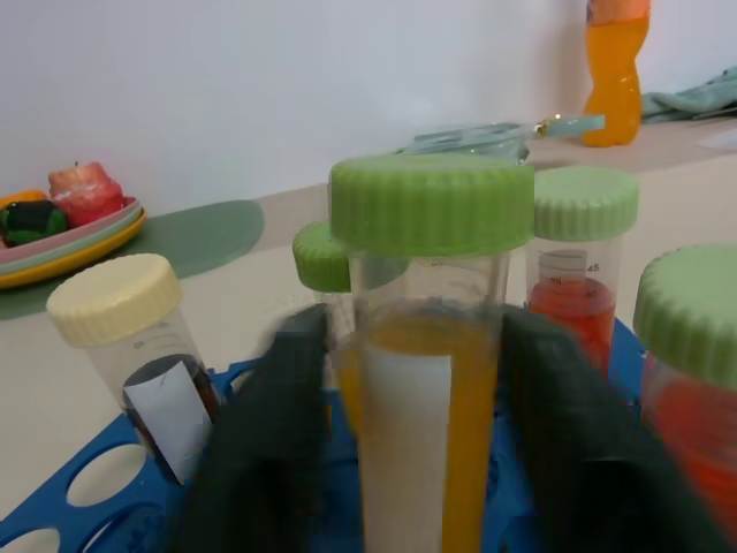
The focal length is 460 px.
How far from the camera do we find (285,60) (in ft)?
1.75

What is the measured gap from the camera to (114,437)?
18.0cm

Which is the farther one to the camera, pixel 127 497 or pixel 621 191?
pixel 127 497

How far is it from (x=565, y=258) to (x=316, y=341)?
8.3 cm

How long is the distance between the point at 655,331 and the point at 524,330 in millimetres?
24

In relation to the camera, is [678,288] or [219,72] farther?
[219,72]

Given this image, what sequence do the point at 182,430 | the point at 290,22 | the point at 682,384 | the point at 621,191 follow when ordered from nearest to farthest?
the point at 682,384
the point at 621,191
the point at 182,430
the point at 290,22

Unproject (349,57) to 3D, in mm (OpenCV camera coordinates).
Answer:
(-24, -264, 542)

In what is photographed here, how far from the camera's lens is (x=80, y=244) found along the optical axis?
1.462ft

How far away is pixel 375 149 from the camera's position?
59.5 centimetres

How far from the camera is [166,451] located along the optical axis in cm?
15.1

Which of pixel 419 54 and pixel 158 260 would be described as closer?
pixel 158 260

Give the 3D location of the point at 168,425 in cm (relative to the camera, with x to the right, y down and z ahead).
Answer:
(-6.5, 4.8, 14.7)

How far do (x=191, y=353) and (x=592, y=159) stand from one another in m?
0.49

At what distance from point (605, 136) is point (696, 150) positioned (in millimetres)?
95

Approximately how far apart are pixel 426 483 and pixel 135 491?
0.12 metres

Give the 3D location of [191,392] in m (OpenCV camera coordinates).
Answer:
(-0.059, 0.038, 0.152)

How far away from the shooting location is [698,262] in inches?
3.56

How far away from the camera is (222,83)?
1.758ft

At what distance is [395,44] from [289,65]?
12.8 cm

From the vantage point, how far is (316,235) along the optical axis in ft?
0.43

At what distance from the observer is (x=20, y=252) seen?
1.376ft

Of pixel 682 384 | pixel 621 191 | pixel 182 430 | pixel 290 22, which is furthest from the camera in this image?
pixel 290 22
